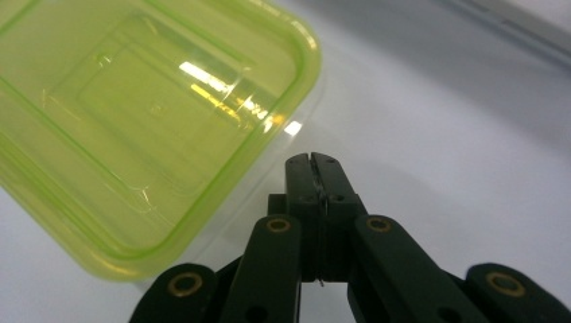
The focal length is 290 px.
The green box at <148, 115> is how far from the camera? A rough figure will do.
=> 16 centimeters.
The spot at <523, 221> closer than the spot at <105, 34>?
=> Yes.
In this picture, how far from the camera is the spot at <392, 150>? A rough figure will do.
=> 15 centimeters.
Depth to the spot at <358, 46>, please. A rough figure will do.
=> 17 centimeters.
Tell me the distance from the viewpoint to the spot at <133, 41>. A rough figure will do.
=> 18 centimeters.
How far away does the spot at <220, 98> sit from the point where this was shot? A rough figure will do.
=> 16 centimeters.
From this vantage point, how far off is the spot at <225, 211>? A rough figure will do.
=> 15 centimeters.
